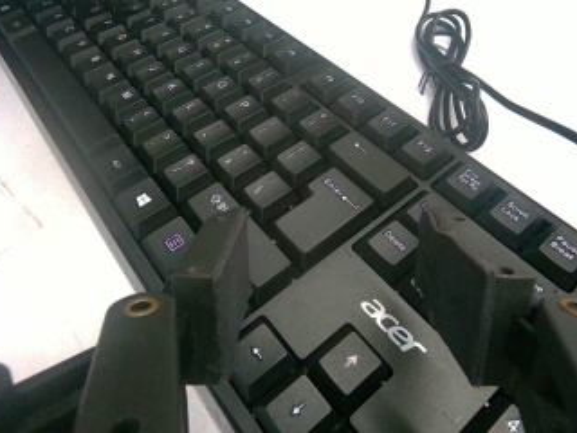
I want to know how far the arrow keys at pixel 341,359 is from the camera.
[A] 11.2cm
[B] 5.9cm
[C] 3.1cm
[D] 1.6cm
A
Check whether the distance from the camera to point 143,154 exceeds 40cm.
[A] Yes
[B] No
B
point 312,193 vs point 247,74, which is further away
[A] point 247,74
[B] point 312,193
A
